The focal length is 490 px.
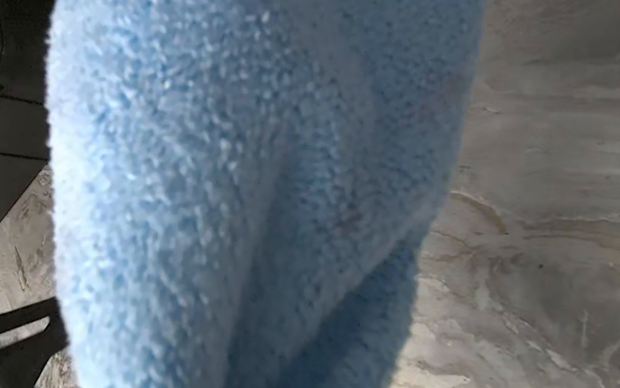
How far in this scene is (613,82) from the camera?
0.223 m

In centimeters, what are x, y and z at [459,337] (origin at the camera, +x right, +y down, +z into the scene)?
(6.1, 5.8, 24.1)

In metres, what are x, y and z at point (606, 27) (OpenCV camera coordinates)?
(0.108, -0.060, 0.225)

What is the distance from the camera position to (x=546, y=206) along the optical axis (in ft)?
0.753

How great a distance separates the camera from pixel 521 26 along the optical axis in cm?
24.0

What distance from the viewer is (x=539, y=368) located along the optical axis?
8.90 inches

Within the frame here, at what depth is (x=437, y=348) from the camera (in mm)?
244

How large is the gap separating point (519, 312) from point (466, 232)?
0.036 meters

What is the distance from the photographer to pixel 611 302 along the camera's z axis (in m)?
0.217

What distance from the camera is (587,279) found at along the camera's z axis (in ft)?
0.726

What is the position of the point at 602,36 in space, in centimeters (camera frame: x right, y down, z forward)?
(10.7, -5.7, 22.6)

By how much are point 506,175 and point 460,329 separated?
6.5 cm

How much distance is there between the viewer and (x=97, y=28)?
0.234 feet

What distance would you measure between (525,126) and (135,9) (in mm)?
199

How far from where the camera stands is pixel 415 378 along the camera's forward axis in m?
0.248
